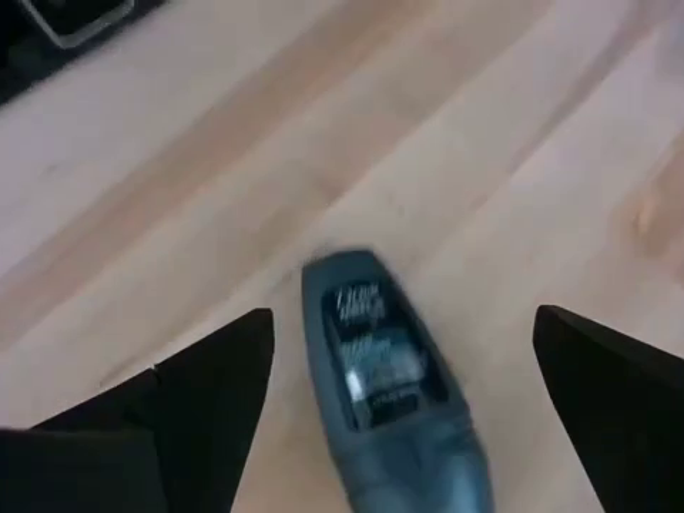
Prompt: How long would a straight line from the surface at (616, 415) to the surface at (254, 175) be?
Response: 0.166 meters

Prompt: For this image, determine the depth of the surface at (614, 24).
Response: 0.232 meters

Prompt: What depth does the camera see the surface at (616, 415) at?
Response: 0.077 meters

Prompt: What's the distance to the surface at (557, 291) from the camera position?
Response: 0.185 meters

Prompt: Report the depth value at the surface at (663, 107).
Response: 0.214 meters

